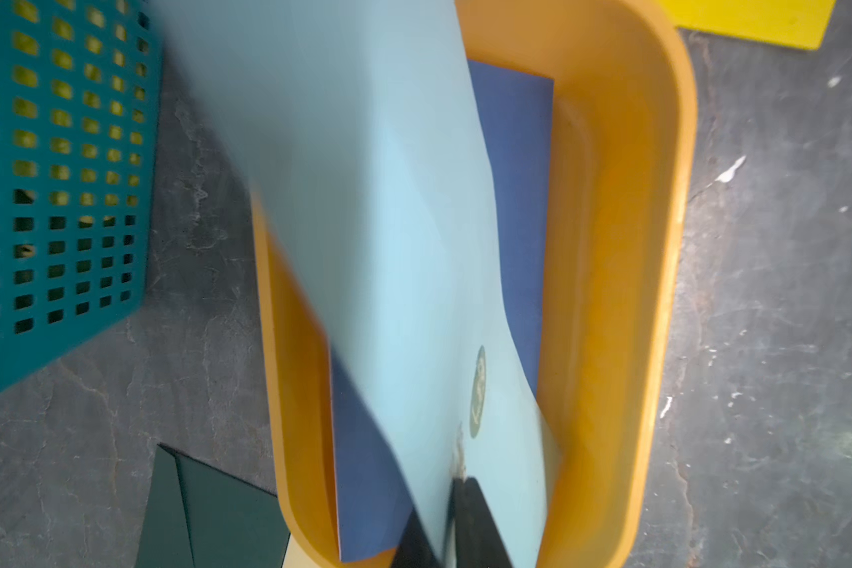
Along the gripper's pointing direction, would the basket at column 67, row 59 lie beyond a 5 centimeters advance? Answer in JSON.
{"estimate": true}

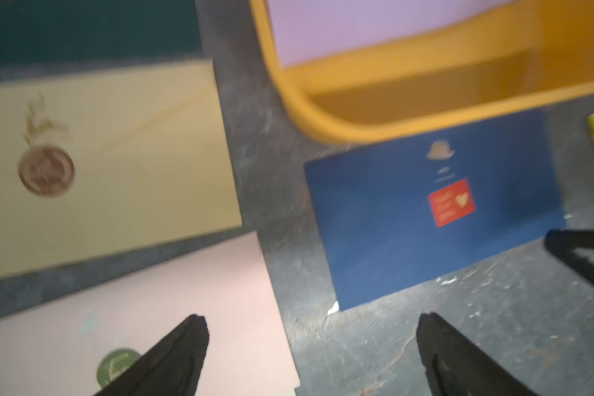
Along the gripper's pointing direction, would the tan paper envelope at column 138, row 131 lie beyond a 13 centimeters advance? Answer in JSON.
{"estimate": false}

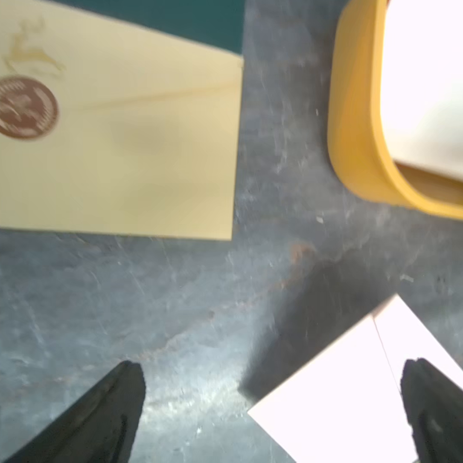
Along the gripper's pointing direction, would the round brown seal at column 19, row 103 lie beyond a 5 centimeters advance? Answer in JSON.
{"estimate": true}

